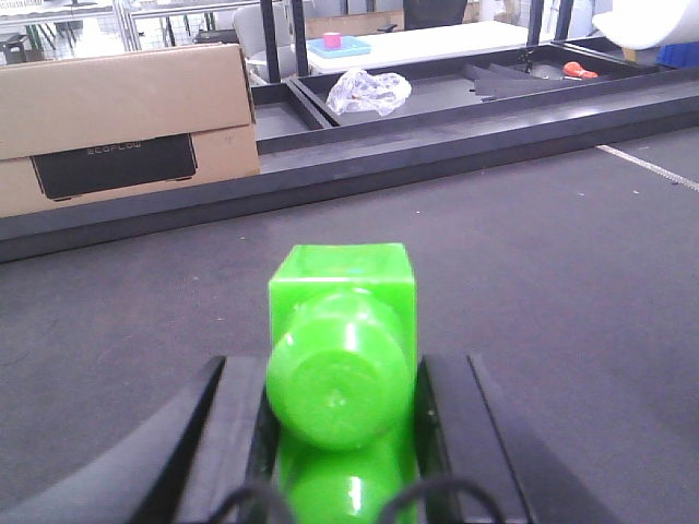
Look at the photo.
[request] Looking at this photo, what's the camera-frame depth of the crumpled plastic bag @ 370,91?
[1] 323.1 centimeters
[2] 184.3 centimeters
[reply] [2]
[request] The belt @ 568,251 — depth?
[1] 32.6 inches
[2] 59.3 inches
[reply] [1]
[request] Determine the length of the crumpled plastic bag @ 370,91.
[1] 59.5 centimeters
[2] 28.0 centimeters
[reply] [2]
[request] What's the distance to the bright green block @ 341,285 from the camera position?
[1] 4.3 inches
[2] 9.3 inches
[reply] [1]
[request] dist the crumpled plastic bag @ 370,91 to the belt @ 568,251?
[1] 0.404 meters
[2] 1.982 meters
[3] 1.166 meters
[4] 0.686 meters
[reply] [3]
